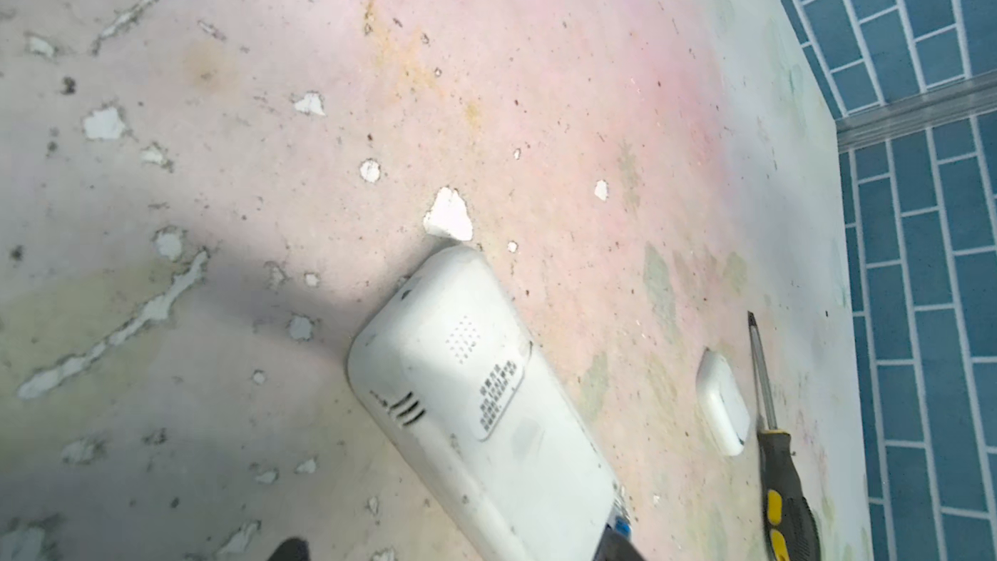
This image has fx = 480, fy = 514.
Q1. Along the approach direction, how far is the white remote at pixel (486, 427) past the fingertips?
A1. 4.6 centimeters

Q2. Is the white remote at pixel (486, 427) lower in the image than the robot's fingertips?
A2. nope

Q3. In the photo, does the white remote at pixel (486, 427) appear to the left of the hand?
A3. nope

